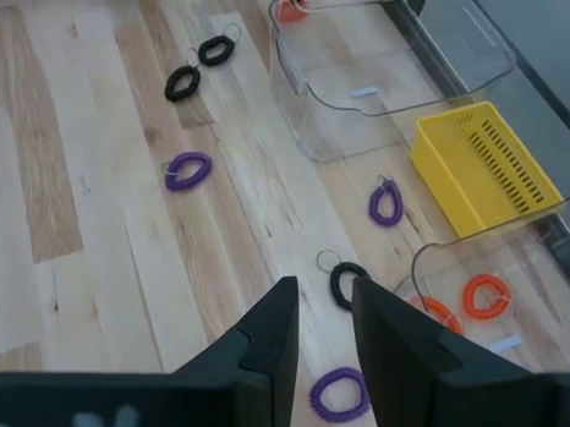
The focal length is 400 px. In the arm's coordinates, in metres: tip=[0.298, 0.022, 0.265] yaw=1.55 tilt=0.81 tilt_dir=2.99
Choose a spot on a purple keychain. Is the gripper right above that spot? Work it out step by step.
Purple keychain: pixel (176, 184)
Where the gripper would land: (256, 373)
Offset right in the image ≈ -0.093 m
Offset up in the image ≈ 0.191 m
Image right, in the arm's axes = (cos(yaw), sin(yaw)) = (cos(1.55), sin(1.55)) = (0.021, 1.000)
Image up, in the arm's axes = (-sin(yaw), cos(yaw)) = (-1.000, 0.021)
Move = offset right × image right + offset up × image up = -0.093 × (0.021, 1.000) + 0.191 × (-1.000, 0.021) = (-0.193, -0.089) m
Target = tip + move = (0.298, 0.022) + (-0.193, -0.089) = (0.105, -0.067) m
Length of the move = √((-0.193)² + (-0.089)²) = 0.213 m
Lined up (within 0.02 m)? 0.213 ≥ 0.02, so no
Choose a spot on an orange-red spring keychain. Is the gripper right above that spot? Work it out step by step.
Orange-red spring keychain: pixel (486, 313)
Where the gripper would land: (256, 373)
Offset right in the image ≈ 0.235 m
Offset up in the image ≈ 0.060 m
Image right, in the arm's axes = (cos(yaw), sin(yaw)) = (cos(1.55), sin(1.55)) = (0.021, 1.000)
Image up, in the arm's axes = (-sin(yaw), cos(yaw)) = (-1.000, 0.021)
Move = offset right × image right + offset up × image up = 0.235 × (0.021, 1.000) + 0.060 × (-1.000, 0.021) = (-0.055, 0.236) m
Target = tip + move = (0.298, 0.022) + (-0.055, 0.236) = (0.243, 0.258) m
Length of the move = √((-0.055)² + 0.236²) = 0.242 m
Lined up (within 0.02 m)? 0.242 ≥ 0.02, so no
